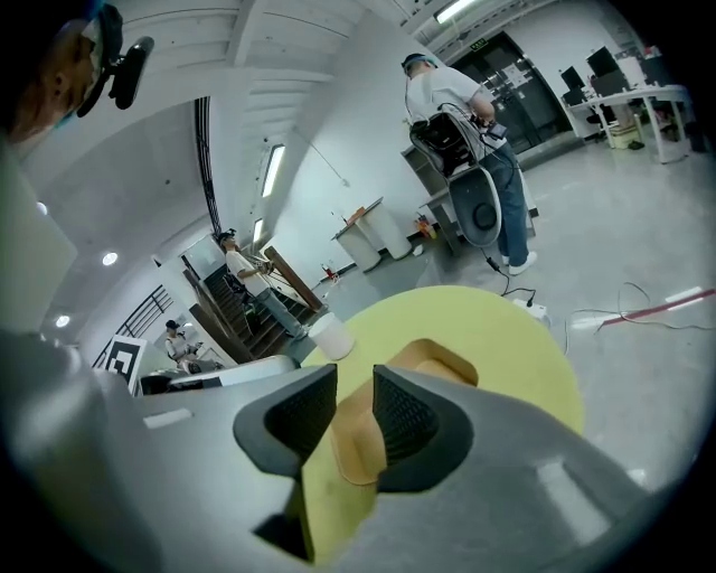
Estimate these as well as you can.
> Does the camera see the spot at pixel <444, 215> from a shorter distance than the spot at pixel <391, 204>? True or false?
True
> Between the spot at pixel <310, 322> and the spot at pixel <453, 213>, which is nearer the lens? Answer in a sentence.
In the depth comparison of the spot at pixel <453, 213> and the spot at pixel <310, 322>, the closer one is the spot at pixel <453, 213>.
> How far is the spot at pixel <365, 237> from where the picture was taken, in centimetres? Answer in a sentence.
The range from the camera to the spot at pixel <365, 237> is 141.0 centimeters.
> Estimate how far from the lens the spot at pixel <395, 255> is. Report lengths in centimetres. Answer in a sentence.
The spot at pixel <395, 255> appears at a camera distance of 116.7 centimeters.
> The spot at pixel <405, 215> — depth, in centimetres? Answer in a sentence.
From where the picture was taken, the spot at pixel <405, 215> is about 118.7 centimeters away.
